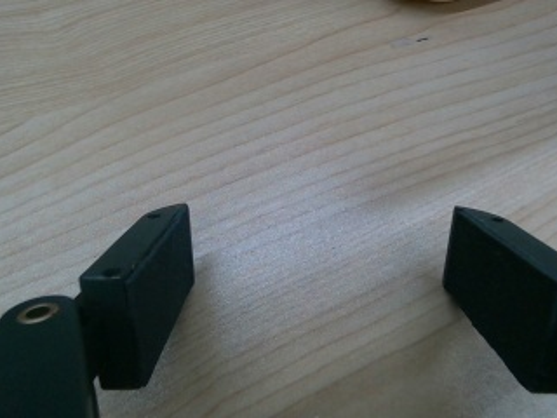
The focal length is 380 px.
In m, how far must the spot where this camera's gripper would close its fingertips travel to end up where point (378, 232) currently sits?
0.02

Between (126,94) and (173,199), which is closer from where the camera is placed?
(173,199)

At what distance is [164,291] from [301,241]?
46mm

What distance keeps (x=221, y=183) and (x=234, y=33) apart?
0.07 metres

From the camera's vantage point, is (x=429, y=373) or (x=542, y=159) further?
(x=542, y=159)

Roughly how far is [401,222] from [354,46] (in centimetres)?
8.0

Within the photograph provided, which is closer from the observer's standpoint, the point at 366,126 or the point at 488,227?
the point at 488,227

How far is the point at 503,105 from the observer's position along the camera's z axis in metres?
0.14

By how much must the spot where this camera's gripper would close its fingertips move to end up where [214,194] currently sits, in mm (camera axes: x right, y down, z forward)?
(-31, -12, 7)

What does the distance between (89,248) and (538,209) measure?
5.42 inches

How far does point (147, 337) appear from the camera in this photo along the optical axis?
71mm

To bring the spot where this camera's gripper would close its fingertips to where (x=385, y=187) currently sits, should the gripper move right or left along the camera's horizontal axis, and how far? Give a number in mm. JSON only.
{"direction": "right", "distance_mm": 23}

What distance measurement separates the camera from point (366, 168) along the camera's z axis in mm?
125

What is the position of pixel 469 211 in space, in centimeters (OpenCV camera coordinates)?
(4.2, 0.1, 8.3)

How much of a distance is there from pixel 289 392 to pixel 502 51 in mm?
153

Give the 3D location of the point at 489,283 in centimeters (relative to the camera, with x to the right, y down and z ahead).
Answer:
(4.1, 1.4, 7.2)

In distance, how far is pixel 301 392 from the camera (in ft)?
0.31

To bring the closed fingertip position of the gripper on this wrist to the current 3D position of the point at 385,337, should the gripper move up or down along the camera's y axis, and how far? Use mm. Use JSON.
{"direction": "down", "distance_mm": 26}

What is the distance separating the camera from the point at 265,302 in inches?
4.09

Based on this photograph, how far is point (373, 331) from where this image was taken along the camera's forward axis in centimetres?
10.0

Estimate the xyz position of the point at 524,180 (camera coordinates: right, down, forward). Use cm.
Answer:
(8.1, -0.9, 12.2)

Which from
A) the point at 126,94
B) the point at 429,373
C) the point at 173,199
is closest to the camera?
the point at 429,373

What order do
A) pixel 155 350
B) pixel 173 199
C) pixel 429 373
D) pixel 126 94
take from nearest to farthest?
1. pixel 155 350
2. pixel 429 373
3. pixel 173 199
4. pixel 126 94

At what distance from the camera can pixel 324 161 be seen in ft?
0.41

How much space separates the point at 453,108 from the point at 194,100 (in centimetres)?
9.5

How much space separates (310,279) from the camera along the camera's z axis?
107 mm

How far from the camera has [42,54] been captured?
0.492ft
